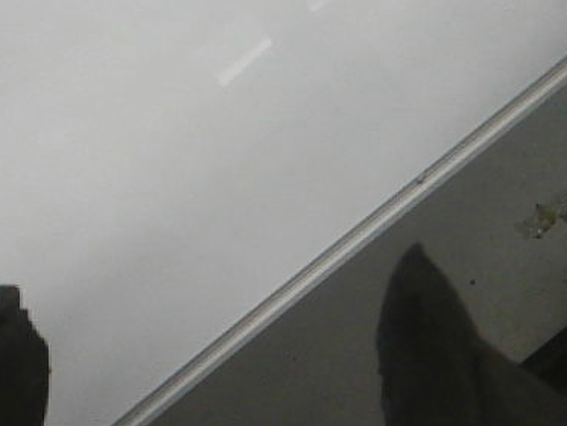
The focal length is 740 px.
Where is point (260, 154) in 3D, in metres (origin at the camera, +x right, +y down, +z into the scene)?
(-0.011, -0.028, 0.357)

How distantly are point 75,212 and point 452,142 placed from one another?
0.216 meters

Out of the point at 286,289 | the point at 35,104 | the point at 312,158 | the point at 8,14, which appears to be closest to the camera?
the point at 8,14

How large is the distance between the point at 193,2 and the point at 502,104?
21.0cm

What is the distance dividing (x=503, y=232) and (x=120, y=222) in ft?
3.017

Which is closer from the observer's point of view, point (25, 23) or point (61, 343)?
point (25, 23)

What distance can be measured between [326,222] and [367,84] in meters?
0.082

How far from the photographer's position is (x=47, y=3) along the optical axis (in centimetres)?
26.7

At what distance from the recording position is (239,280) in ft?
1.317

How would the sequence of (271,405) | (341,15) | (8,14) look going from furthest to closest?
1. (271,405)
2. (341,15)
3. (8,14)

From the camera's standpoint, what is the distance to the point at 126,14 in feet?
0.934

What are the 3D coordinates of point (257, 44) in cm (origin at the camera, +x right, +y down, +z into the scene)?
(-1.1, -7.3, 32.3)

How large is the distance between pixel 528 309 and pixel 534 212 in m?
0.145

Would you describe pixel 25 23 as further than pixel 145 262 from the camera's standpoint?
No

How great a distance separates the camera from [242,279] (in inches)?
15.83

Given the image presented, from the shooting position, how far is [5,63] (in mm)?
271

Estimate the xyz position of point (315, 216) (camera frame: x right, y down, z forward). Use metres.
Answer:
(0.017, 0.002, 0.403)

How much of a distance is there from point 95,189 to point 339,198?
5.51 inches

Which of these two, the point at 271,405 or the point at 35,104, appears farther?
the point at 271,405

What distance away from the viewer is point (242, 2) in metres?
0.307

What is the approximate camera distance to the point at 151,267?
362mm

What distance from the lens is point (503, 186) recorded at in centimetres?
117.3

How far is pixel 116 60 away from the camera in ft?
0.961
